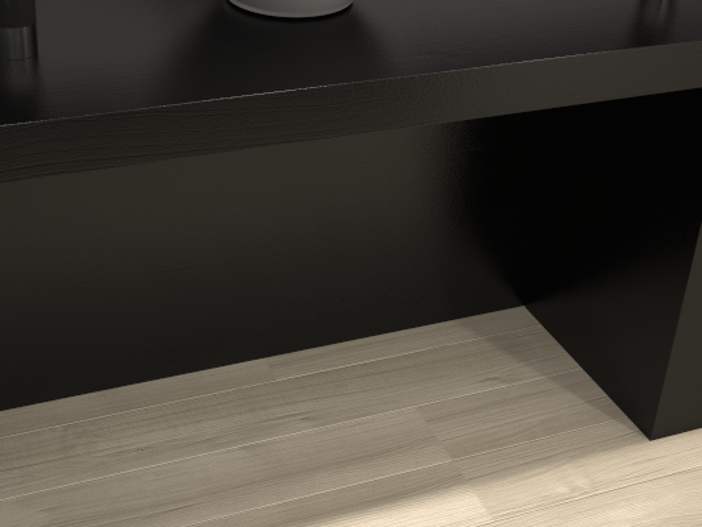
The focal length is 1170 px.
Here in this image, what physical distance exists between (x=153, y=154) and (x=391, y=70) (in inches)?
14.5

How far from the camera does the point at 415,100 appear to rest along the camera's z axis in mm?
1684

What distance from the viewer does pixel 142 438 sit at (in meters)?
2.24

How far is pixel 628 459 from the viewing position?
2.29 metres

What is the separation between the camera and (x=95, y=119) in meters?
1.49

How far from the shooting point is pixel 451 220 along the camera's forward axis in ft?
8.11

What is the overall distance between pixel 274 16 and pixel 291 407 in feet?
2.79

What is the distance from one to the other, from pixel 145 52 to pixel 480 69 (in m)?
0.49

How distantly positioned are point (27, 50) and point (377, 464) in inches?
40.9

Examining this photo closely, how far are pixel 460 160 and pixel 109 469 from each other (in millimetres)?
918

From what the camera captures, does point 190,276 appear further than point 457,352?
No

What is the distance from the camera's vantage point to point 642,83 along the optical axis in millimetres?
1841

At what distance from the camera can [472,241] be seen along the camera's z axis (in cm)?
253

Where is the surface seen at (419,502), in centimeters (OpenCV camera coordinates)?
(12, 42, 215)

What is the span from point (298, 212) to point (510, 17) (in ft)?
2.07

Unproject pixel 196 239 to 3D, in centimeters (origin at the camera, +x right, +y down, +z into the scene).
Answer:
(-30, -5, 224)

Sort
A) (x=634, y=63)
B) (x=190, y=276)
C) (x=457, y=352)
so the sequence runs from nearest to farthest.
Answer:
1. (x=634, y=63)
2. (x=190, y=276)
3. (x=457, y=352)

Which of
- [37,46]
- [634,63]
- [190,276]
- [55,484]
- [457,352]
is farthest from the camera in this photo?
[457,352]

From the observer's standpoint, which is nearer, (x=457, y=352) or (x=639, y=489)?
(x=639, y=489)

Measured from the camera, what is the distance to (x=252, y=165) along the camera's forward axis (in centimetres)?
220

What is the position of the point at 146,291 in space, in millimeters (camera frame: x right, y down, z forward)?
(-395, 55, 2256)

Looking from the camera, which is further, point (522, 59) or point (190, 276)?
point (190, 276)

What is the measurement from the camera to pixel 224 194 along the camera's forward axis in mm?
2210
